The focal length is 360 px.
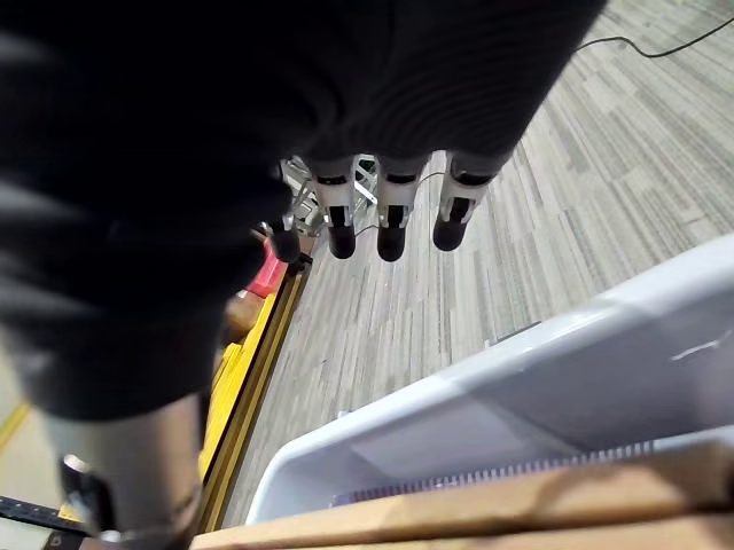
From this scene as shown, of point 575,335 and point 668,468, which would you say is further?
point 575,335

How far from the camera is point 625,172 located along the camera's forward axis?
71.8 centimetres

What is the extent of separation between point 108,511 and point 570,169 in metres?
0.979

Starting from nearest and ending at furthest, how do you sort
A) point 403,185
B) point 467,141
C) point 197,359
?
1. point 197,359
2. point 467,141
3. point 403,185

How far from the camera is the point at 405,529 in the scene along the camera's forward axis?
0.387ft

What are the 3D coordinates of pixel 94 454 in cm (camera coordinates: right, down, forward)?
(-4.8, 3.0, 6.8)

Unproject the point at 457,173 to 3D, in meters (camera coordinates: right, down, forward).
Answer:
(0.036, -0.040, 0.121)

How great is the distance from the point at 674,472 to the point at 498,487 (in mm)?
41

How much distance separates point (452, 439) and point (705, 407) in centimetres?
10.4

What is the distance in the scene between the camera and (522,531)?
0.091 m

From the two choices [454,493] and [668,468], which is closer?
[668,468]

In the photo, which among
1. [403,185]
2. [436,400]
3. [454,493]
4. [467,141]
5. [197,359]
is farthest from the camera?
[436,400]

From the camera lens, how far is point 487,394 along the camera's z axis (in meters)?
0.167

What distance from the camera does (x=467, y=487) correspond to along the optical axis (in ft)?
0.366

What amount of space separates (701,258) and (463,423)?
0.116m

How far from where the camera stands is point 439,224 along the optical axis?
0.533 ft

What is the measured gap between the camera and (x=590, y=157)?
799 mm

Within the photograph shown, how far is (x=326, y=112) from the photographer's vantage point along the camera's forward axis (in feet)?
0.199

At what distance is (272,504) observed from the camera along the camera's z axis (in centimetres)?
26.2

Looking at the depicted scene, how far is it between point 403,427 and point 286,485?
11.9 cm

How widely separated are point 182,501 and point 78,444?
24 millimetres

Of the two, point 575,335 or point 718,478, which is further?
point 575,335

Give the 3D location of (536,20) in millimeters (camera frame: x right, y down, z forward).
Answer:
(31, -46, 60)
